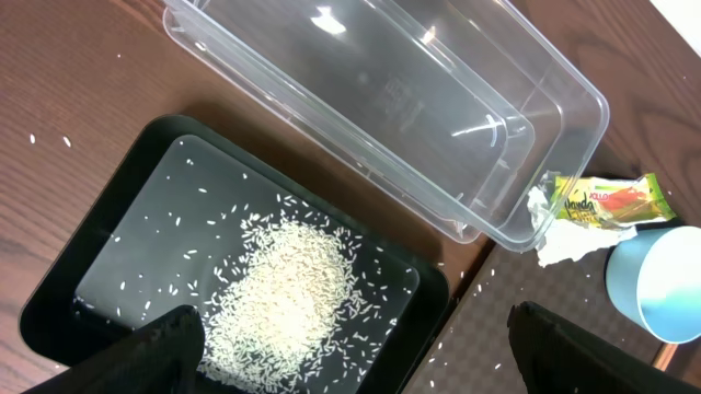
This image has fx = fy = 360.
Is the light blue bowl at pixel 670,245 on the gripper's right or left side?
right

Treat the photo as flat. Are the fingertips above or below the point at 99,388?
above

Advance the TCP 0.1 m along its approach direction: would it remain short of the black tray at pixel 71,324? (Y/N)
Y

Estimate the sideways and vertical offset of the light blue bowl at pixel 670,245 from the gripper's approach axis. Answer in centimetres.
right 34.3 cm, then down 14.1 cm

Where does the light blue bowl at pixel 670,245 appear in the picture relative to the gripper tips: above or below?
above

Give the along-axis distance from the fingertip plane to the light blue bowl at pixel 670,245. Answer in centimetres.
roughly 24.7 cm

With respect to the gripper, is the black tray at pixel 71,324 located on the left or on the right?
left

